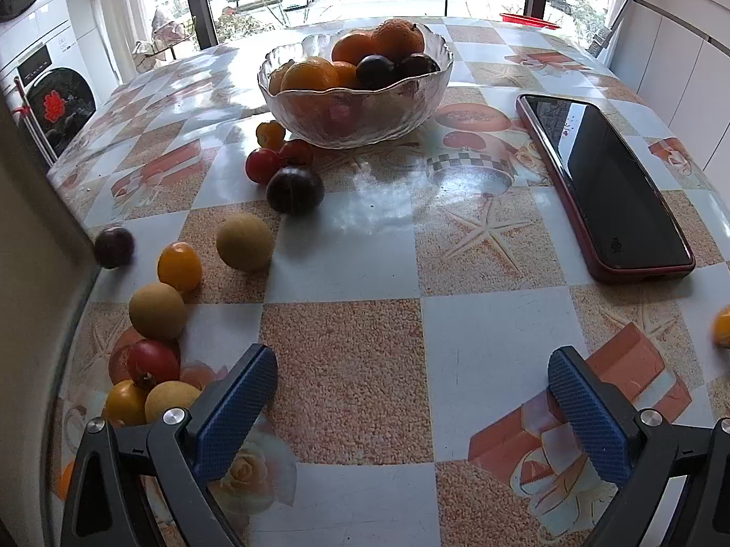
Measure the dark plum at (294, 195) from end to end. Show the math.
Real size: about 2.4 cm
Endpoints: (289, 215), (302, 166)
Apparent size = sqrt((302 - 289)^2 + (215 - 166)^2) = 51 px
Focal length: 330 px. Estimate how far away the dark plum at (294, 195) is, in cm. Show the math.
Depth = focal length * real size / apparent size = 330 * 2.4 / 51 = 15.5 cm
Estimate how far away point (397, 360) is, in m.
0.115
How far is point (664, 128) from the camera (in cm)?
22.3
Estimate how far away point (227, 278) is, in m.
0.135
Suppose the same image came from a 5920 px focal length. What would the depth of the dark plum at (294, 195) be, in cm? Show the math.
Depth = focal length * real size / apparent size = 5920 * 2.4 / 51 = 278.6 cm
